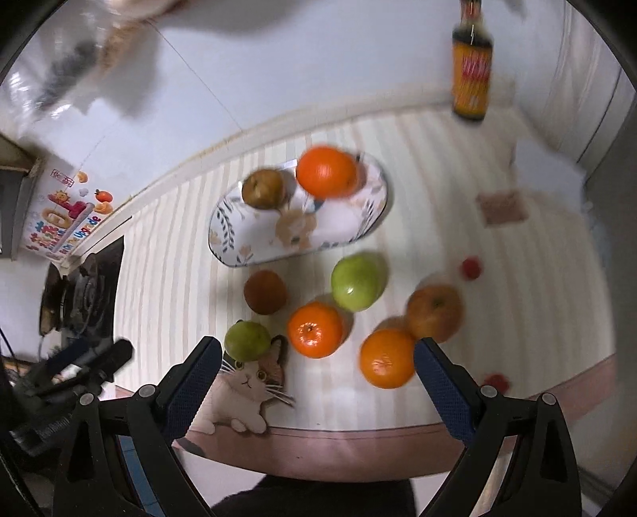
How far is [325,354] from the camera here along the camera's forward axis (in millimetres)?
252

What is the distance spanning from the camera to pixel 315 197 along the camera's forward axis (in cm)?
30.2

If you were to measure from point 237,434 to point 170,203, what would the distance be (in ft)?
1.60

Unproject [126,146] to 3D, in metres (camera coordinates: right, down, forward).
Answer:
(-0.387, -0.252, 0.338)

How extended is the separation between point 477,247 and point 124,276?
2.324 ft

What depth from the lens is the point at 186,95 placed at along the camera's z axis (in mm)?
286

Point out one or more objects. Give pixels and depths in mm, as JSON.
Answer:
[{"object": "dark brown round fruit", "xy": [265, 291], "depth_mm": 278}, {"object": "striped tablecloth", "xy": [174, 254], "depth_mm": 418}, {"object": "brown-green pear", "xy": [263, 188], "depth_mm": 307}, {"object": "reddish-yellow apple", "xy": [436, 312], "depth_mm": 203}, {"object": "large green apple", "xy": [359, 283], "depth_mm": 245}, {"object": "glossy orange", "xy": [325, 171], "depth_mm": 269}]

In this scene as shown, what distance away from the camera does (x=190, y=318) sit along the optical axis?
1.184ft

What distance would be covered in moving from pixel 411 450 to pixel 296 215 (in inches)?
13.48

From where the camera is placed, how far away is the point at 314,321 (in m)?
0.25

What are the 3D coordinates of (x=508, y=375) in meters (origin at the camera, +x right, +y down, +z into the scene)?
(0.221, 0.122, 0.201)

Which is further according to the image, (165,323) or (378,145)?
(165,323)

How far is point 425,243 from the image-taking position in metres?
0.28

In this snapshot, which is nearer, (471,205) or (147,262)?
(471,205)

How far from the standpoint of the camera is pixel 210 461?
0.28 meters

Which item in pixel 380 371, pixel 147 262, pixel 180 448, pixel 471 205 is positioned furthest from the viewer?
pixel 147 262

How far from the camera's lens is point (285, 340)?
30.0 cm

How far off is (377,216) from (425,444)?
0.906 feet
